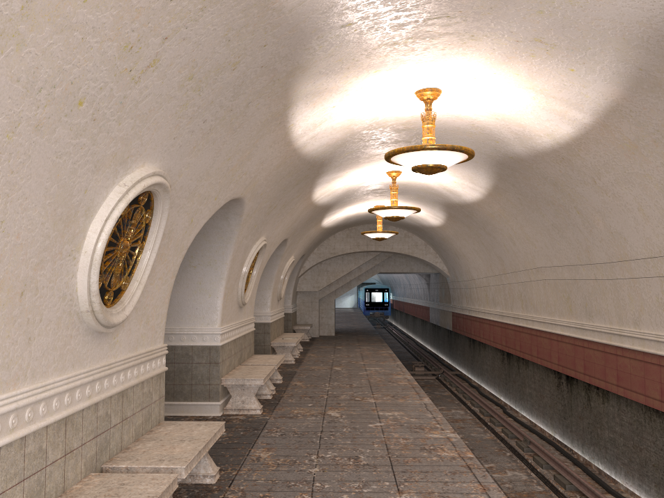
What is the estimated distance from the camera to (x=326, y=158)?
9113 millimetres

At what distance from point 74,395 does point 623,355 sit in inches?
287

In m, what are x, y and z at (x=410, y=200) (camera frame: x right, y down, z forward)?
(1.92, -1.20, 15.19)

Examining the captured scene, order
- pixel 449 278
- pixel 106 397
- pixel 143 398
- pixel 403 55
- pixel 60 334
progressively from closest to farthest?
pixel 60 334 → pixel 106 397 → pixel 143 398 → pixel 403 55 → pixel 449 278

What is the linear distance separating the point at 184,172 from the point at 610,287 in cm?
645

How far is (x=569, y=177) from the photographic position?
8145mm

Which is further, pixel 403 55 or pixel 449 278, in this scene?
pixel 449 278

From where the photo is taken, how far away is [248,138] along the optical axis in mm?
5918

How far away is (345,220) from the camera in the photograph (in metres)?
18.6

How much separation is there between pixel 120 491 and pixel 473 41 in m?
4.62

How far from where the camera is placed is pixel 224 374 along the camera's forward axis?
899 centimetres

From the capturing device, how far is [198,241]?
8.44 m

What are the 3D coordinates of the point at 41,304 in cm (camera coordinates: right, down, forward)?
(-164, 31, 347)

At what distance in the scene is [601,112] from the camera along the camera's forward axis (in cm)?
622

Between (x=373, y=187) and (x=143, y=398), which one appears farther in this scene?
(x=373, y=187)

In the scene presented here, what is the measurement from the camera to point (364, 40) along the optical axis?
5224mm

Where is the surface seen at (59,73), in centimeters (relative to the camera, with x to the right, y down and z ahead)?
(-124, -80, 280)

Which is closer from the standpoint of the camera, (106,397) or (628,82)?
(106,397)

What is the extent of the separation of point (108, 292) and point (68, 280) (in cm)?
64

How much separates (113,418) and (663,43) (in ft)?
16.6

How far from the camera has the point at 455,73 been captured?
6.42 metres

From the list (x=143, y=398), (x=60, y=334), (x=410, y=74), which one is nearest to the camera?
(x=60, y=334)

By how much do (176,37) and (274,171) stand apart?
4323 millimetres
